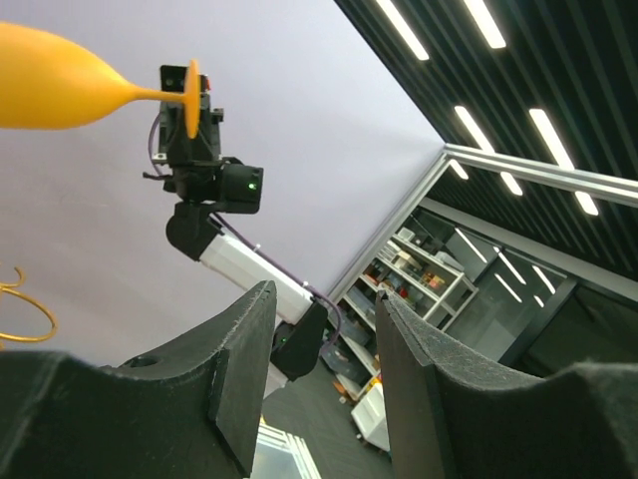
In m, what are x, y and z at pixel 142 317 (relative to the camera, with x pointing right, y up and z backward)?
(-0.401, -0.163, -0.846)

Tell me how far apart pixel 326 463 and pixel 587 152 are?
9.290 ft

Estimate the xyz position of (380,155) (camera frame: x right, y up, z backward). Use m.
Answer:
(0.133, 0.213, -0.943)

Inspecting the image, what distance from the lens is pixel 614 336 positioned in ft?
12.150

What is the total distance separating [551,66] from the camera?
2.133 metres

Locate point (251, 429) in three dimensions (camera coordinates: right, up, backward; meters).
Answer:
(-0.021, -0.053, -0.110)

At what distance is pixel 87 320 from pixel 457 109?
125.15 inches

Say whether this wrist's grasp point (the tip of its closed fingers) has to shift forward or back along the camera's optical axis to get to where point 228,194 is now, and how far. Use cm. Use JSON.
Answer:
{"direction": "forward", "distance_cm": 41.0}

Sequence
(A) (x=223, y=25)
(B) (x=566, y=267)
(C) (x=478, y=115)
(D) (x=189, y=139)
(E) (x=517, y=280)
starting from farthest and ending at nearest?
(E) (x=517, y=280)
(B) (x=566, y=267)
(C) (x=478, y=115)
(A) (x=223, y=25)
(D) (x=189, y=139)

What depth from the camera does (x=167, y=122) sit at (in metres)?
0.463

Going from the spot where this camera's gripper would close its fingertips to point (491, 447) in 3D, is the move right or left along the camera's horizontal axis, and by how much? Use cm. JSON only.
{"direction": "right", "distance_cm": 2.3}

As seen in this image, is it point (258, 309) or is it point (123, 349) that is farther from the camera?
point (123, 349)

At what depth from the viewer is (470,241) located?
510.1cm

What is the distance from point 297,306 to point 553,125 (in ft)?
8.640

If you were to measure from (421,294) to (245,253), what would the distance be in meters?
4.549

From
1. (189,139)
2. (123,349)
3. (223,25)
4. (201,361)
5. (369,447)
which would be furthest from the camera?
(369,447)

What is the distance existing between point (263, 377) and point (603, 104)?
2748 millimetres

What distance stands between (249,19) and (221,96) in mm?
150

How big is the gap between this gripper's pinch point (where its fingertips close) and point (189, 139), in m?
0.356

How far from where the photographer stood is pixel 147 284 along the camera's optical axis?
0.826 meters

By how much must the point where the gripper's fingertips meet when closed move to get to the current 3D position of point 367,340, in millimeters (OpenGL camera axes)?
(538, -1229, -4830)

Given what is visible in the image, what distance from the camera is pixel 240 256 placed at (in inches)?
22.52

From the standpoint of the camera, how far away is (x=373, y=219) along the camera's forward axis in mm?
1003

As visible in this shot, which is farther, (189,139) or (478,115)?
(478,115)

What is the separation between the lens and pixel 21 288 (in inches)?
28.71

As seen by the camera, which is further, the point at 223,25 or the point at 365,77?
the point at 365,77

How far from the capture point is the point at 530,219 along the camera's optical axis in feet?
13.421
